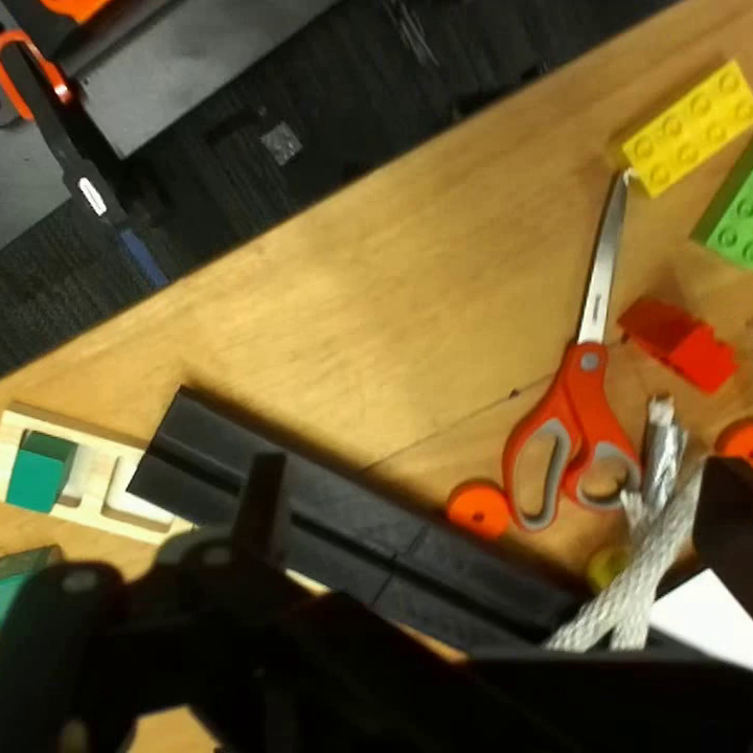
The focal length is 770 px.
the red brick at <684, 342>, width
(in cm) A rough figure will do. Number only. 3
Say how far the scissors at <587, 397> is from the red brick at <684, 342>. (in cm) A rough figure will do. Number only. 8
